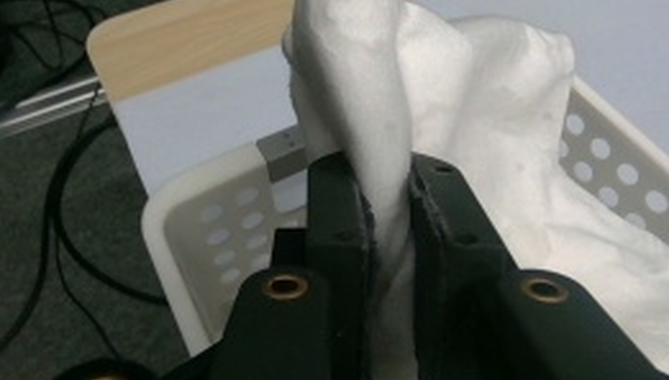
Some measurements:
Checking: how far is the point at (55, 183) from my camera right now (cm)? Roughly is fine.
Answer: 109 cm
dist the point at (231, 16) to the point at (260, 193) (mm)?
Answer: 216 mm
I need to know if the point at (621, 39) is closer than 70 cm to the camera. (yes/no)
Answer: yes
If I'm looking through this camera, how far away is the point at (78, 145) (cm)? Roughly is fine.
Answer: 115 cm
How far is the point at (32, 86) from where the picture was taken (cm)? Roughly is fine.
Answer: 121 cm
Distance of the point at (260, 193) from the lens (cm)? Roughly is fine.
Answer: 20 cm
